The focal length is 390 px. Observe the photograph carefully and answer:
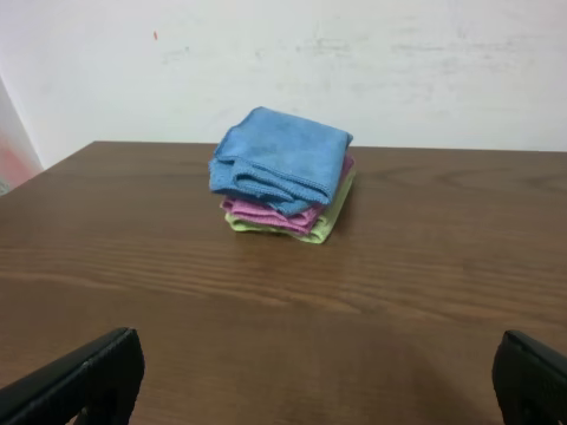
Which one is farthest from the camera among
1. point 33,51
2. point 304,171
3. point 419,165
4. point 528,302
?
point 33,51

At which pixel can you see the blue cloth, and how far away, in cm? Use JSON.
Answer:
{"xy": [282, 156], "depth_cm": 39.4}

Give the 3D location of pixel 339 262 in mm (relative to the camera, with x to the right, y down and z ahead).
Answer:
(56, 49, 375)

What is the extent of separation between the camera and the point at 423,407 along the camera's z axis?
24.2 cm

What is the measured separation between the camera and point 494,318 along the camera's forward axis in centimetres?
29.6

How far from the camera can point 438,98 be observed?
0.581m

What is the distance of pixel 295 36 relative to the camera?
0.601m

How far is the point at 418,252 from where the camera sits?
1.233 feet

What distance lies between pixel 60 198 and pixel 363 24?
0.500m

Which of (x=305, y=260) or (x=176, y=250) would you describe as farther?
(x=176, y=250)

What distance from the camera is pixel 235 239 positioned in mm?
429

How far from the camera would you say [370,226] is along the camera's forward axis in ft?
1.387

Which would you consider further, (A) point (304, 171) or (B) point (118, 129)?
(B) point (118, 129)

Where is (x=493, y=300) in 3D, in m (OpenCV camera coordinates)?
(0.178, 0.075, 0.311)

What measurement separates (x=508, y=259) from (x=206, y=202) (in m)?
0.355

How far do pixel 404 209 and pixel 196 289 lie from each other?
24.9cm

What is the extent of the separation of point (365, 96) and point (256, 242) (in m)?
0.337

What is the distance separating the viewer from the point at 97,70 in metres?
0.725
